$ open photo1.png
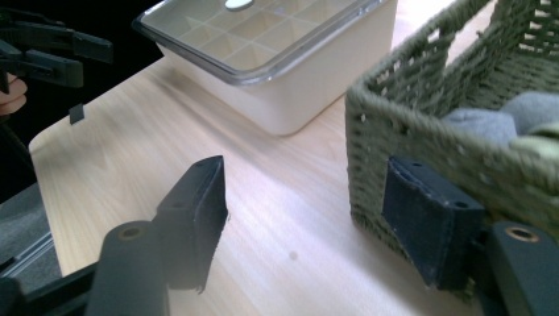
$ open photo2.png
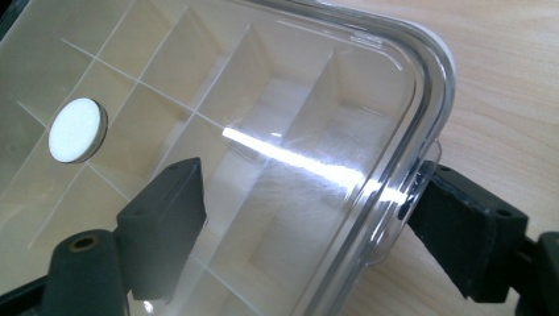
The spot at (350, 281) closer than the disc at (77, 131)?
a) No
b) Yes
b)
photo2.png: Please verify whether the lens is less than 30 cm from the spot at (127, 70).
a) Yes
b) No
a)
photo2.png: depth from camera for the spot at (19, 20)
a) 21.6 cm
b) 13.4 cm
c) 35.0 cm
a)
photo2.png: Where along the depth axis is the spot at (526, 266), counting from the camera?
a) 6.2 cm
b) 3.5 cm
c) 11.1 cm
a)
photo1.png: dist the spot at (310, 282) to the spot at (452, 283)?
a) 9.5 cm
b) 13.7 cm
b)
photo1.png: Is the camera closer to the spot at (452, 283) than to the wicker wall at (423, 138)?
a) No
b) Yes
b)
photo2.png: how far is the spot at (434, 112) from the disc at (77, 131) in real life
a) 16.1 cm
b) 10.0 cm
a)
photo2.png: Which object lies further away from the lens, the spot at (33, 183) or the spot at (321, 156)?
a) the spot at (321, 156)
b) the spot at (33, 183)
b)
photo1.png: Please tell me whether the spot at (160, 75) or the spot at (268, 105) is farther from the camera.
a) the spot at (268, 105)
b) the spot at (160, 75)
b)
